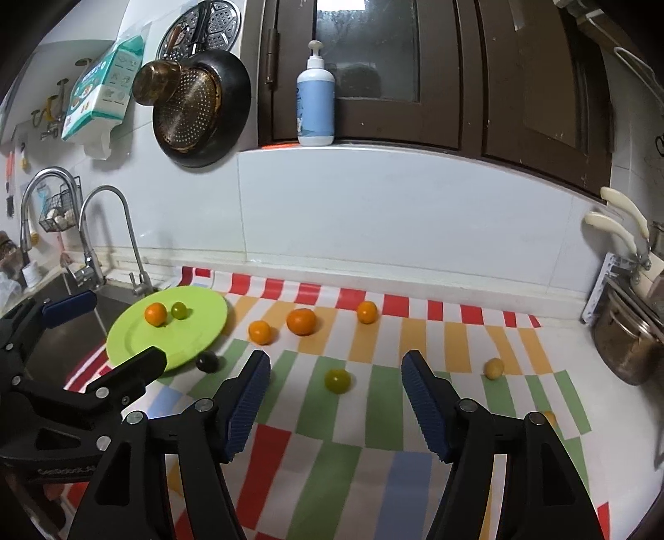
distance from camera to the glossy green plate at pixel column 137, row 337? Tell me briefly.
12.4 in, roughly.
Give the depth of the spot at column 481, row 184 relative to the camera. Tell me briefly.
12.7 in.
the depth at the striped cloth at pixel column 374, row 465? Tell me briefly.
Close to 7.6 in.
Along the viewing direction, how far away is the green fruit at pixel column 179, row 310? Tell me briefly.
About 14.0 in from the camera.
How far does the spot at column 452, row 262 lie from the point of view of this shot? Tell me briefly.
About 15.6 in from the camera.
